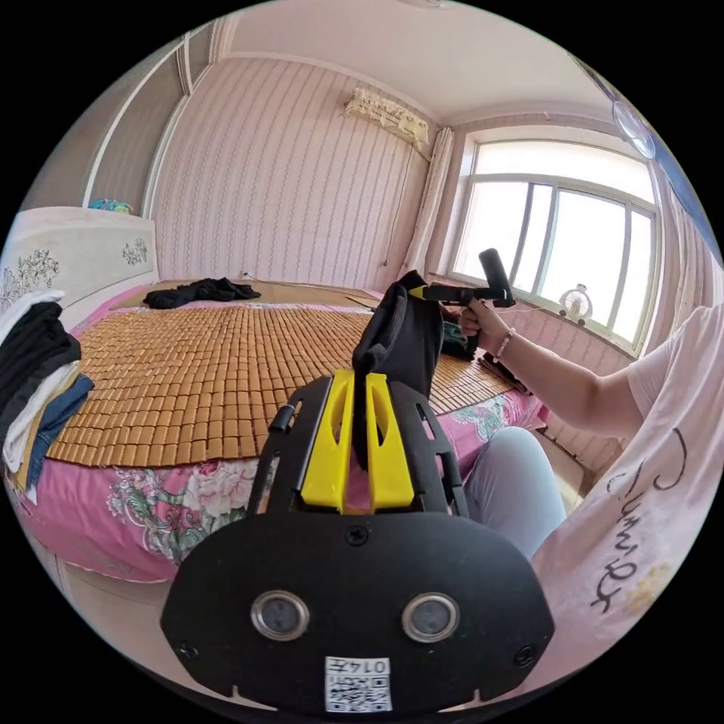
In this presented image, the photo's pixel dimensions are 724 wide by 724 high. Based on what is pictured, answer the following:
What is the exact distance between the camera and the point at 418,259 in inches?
92.45

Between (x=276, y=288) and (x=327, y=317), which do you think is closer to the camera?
(x=327, y=317)

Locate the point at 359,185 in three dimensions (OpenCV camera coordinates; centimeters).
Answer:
(-6.3, -201.5, 181.7)

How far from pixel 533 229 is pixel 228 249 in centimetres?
304.5

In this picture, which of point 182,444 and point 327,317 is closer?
point 182,444

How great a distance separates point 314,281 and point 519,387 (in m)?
2.172

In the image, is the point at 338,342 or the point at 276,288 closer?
the point at 338,342

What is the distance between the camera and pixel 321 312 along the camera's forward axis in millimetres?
1125

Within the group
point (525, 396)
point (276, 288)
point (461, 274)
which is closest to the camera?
point (525, 396)

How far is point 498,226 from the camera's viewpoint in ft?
5.813

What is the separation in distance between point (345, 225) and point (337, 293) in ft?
3.010

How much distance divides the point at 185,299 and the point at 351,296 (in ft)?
4.360

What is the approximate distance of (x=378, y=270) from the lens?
2.500 metres

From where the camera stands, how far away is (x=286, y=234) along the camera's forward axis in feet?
5.933

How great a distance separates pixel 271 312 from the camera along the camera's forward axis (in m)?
0.949

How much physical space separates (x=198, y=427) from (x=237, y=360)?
26.6cm

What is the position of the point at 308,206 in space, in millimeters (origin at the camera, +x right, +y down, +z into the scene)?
(-580, -1659, 1740)

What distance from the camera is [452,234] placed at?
216.2cm

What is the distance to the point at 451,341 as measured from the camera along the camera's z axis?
880mm

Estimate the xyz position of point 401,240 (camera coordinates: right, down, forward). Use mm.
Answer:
(464, -1639, 2385)

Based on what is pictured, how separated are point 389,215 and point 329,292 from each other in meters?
1.337

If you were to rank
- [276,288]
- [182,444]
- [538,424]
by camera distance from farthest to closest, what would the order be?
1. [276,288]
2. [538,424]
3. [182,444]

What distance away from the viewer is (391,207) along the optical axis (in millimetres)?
2093
